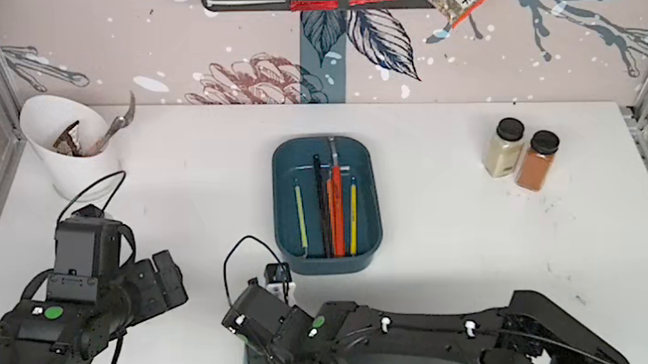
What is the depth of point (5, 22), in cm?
111.3
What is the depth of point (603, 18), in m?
1.164
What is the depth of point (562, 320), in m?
0.549
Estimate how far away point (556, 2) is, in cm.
113.9
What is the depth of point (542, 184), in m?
1.120
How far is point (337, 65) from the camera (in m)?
1.213
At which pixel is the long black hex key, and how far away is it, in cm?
(316, 157), 113.0 cm
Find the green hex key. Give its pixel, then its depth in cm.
(301, 208), 109.5 cm
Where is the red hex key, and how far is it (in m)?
(338, 178), 1.114 m
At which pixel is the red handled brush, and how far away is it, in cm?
(436, 37), 118.5 cm
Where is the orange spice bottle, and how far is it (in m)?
(535, 173), 1.100 m
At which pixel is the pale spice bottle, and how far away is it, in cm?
(504, 151), 108.8 cm
